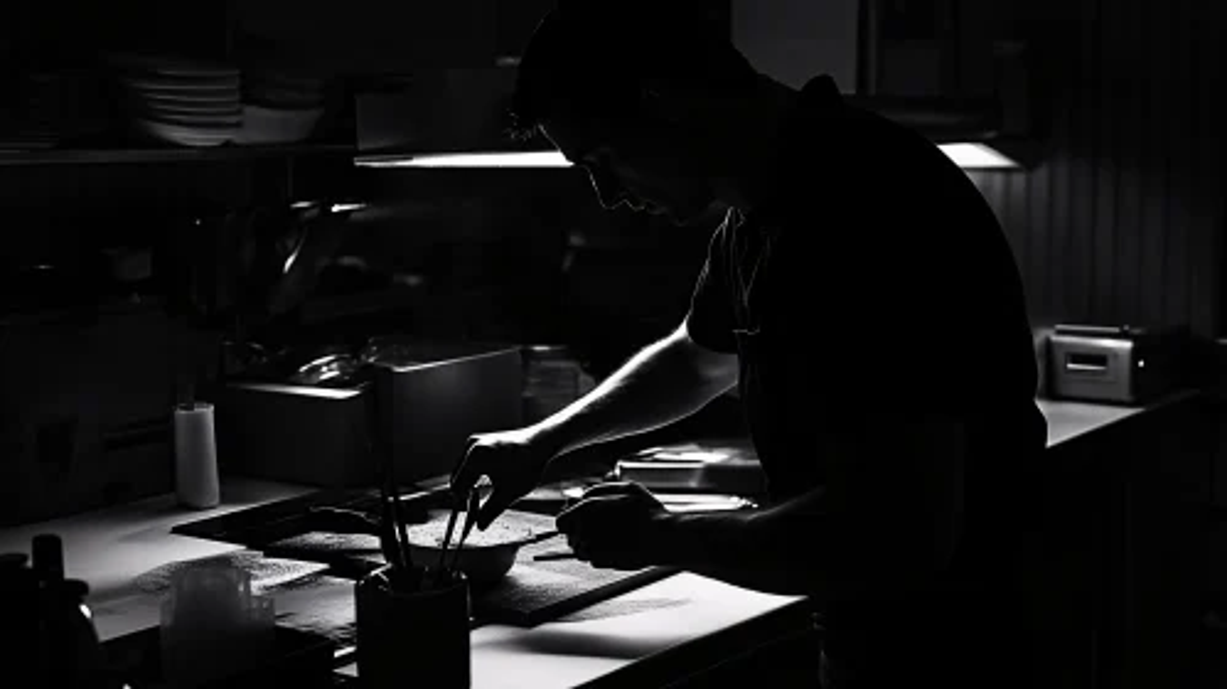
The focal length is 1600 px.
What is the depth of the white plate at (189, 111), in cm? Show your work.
Edge pixels: (135, 111), (242, 111)
True size: about 14.7 cm
Apparent size = 242 - 135 = 107 px
Distance from the camera = focal length * true size / apparent size = 1600 * 14.7 / 107 = 219.8 cm
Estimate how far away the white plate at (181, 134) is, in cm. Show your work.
Edge pixels: (136, 124), (237, 133)
True size: about 14.0 cm
Apparent size = sqrt((237 - 136)^2 + (133 - 124)^2) = 101 px
Distance from the camera = focal length * true size / apparent size = 1600 * 14.0 / 101 = 221.8 cm
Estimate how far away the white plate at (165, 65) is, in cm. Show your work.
Edge pixels: (107, 64), (237, 67)
True size: about 17.0 cm
Apparent size = sqrt((237 - 107)^2 + (67 - 64)^2) = 130 px
Distance from the camera = focal length * true size / apparent size = 1600 * 17.0 / 130 = 209.2 cm
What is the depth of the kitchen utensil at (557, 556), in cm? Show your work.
Edge pixels: (532, 557), (577, 555)
True size: about 5.7 cm
Apparent size = sqrt((577 - 532)^2 + (557 - 555)^2) = 45 px
Distance from the camera = focal length * true size / apparent size = 1600 * 5.7 / 45 = 202.7 cm
